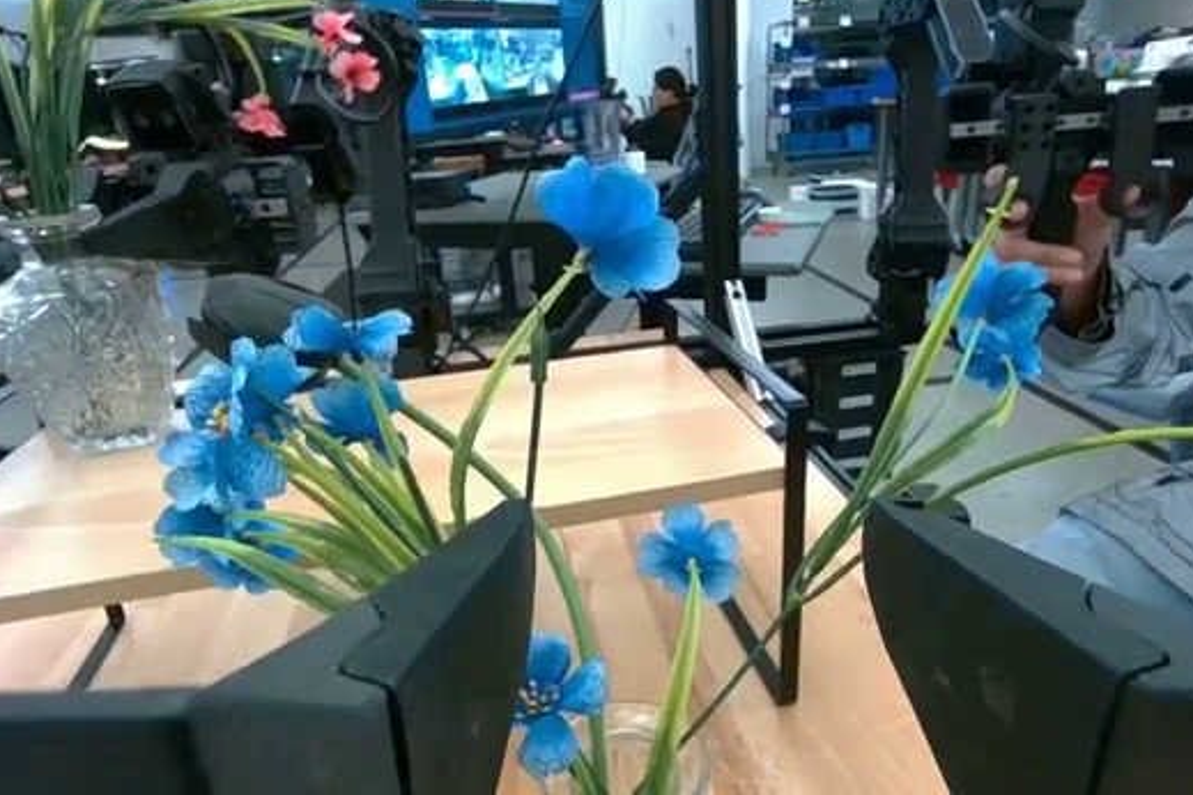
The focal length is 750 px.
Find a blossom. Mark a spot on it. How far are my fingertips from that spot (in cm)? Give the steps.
Where the fingertips would meet: pixel (693, 519), depth ~ 11.0 cm
Blossom: pixel (596, 198), depth ~ 16.9 cm
Forward = object depth - fingertip depth = 16.9 - 11.0 = 5.9 cm
Right of the fingertips ~ -1.6 cm
Down from the fingertips ~ -6.2 cm
Total distance = sqrt(forward**2 + right**2 + down**2) = sqrt(5.9**2 + (-1.6)**2 + (-6.2)**2) = 8.7 cm
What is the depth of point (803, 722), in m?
0.396
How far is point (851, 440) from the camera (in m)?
0.958
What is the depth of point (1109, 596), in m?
0.072
